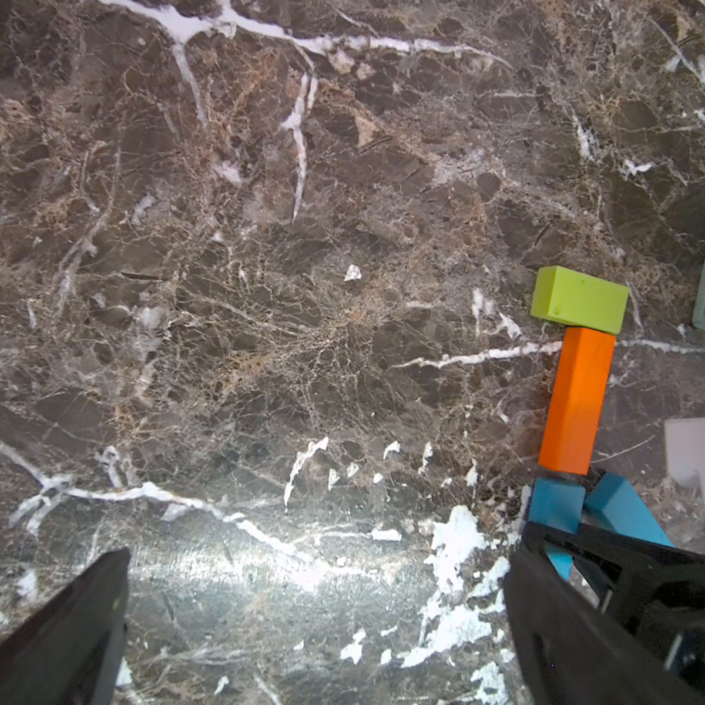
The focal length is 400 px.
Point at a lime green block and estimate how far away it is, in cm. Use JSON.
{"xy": [575, 299], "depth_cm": 25.1}
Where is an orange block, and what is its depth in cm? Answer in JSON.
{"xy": [587, 346], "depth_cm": 25.6}
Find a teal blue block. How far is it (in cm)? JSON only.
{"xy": [614, 505], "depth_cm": 27.0}
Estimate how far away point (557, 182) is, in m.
0.257
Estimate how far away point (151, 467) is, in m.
0.207
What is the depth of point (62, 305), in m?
0.190
